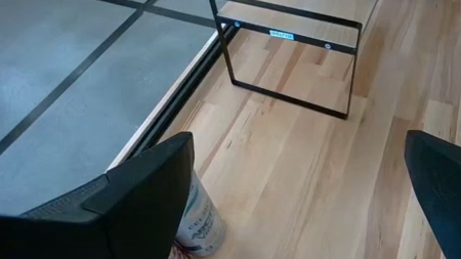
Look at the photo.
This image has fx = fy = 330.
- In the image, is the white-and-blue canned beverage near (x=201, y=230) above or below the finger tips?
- below
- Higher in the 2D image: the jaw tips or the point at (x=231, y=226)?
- the jaw tips
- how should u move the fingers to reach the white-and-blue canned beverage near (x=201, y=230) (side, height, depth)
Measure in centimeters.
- 8.4 cm to the left; 20.2 cm down; 18.0 cm forward
